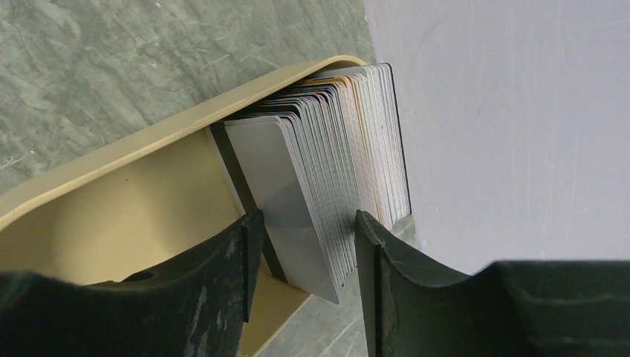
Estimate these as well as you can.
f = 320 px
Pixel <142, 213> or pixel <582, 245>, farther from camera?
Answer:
Pixel <582, 245>, by depth.
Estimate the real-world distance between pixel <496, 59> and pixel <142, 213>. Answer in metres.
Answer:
I'd say 0.209 m.
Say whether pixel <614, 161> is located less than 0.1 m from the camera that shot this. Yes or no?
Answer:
no
